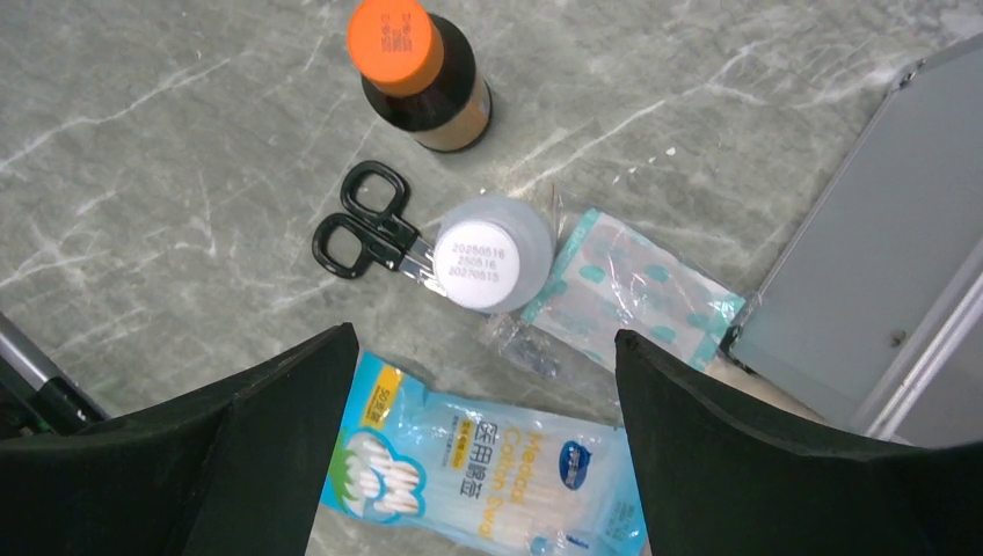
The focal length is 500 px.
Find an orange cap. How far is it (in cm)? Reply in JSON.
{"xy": [394, 35], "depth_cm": 15.8}
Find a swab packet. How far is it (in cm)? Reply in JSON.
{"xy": [496, 474], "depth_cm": 25.3}
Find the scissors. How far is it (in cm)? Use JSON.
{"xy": [394, 246], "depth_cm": 26.0}
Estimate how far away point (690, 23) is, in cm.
24.1
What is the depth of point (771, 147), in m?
0.24
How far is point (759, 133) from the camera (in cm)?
24.2
